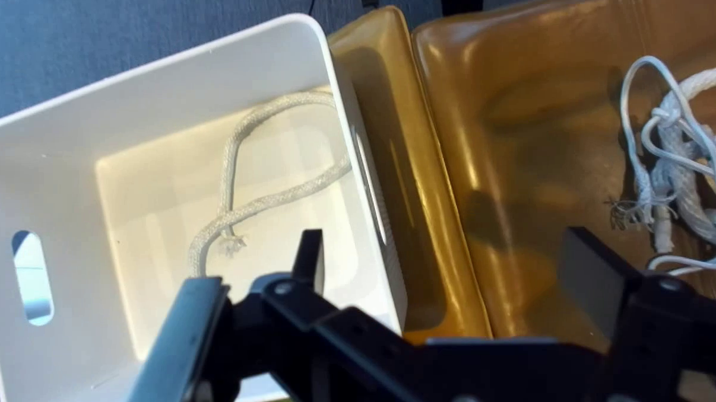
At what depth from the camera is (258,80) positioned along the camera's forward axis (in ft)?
1.467

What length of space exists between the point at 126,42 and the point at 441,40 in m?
1.328

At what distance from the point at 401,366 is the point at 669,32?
1.671ft

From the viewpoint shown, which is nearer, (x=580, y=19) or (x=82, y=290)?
(x=580, y=19)

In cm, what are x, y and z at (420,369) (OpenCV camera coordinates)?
(1.1, 3.1, 8.0)

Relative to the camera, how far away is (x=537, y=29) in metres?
0.461

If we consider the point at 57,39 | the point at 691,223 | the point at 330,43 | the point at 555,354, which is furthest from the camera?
the point at 57,39

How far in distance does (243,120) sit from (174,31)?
3.572 ft

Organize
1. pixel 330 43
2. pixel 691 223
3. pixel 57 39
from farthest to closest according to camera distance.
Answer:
pixel 57 39, pixel 330 43, pixel 691 223

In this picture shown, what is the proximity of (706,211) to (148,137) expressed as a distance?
2.017ft

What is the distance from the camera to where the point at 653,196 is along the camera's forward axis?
42.9 centimetres

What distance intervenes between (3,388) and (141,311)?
0.158 metres

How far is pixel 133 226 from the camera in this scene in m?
0.558

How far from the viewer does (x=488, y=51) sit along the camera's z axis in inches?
18.39

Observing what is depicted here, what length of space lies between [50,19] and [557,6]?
1.680 metres

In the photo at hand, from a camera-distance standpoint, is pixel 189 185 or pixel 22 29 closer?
pixel 189 185

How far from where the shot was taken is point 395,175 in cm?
47.9

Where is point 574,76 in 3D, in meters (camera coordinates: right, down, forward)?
(0.227, -0.131, 0.452)

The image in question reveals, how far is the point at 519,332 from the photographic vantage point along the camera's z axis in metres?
0.450

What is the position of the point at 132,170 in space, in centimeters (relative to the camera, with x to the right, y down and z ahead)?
(-28.6, -3.9, 55.9)

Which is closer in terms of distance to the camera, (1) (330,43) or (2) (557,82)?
(2) (557,82)

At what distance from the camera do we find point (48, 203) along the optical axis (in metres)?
0.501

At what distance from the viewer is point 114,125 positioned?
47.7 cm
